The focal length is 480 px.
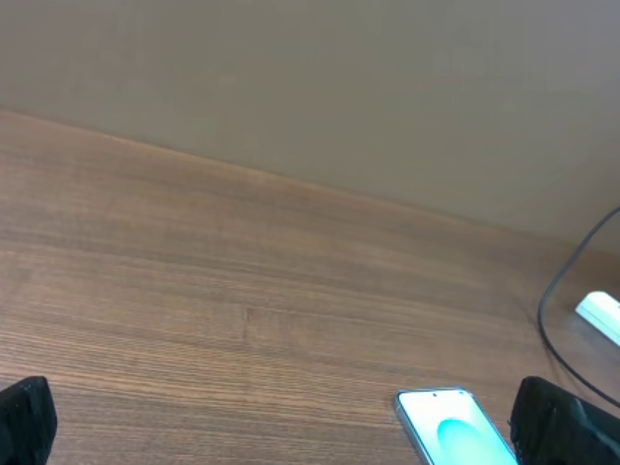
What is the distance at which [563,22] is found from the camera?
0.59 m

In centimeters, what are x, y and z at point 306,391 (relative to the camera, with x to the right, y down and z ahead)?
(-0.3, 11.0, 32.9)

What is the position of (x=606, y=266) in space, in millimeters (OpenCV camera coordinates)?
(454, 53, 746)

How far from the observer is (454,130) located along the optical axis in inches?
25.49

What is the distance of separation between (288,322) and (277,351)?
0.125ft

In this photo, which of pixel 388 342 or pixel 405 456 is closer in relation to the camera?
pixel 405 456

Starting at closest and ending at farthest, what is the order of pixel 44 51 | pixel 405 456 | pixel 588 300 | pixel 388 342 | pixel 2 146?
pixel 405 456 < pixel 388 342 < pixel 2 146 < pixel 44 51 < pixel 588 300

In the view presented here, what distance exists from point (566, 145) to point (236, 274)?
536 millimetres

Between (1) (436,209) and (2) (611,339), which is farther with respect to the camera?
(1) (436,209)

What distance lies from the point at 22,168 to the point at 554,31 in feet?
2.07

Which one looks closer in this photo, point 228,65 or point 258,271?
point 258,271

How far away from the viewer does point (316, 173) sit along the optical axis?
0.65 metres

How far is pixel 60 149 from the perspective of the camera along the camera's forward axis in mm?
502

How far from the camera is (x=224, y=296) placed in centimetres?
38.6

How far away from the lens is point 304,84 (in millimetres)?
580

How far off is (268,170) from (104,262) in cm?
30.1

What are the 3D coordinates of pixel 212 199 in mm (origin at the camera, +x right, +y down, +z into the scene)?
(-107, -36, 518)

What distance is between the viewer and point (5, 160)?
17.69 inches

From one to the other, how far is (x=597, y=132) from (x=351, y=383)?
56.7 centimetres

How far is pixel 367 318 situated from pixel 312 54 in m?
0.32

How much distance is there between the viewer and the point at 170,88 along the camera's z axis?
554 mm

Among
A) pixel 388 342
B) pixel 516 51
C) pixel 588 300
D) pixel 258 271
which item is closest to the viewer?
pixel 388 342

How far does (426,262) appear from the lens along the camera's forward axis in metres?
0.56
